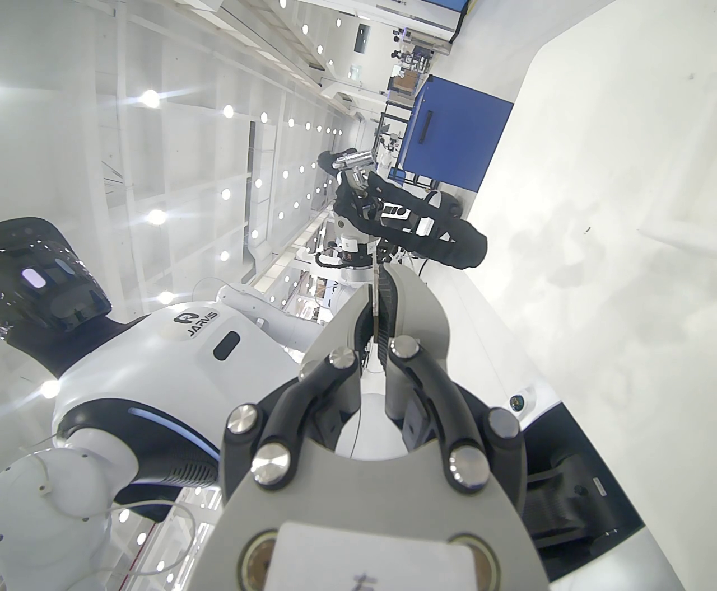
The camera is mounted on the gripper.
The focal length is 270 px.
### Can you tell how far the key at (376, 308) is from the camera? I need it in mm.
I'd say 115mm.

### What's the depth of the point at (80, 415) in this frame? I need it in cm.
It's roughly 31.3cm from the lens.

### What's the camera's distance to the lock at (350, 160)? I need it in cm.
The depth is 34.8cm.

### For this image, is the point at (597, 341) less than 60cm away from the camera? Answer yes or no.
Yes

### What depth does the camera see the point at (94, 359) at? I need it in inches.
It's about 14.7in away.

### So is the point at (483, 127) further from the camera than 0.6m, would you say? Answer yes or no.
Yes

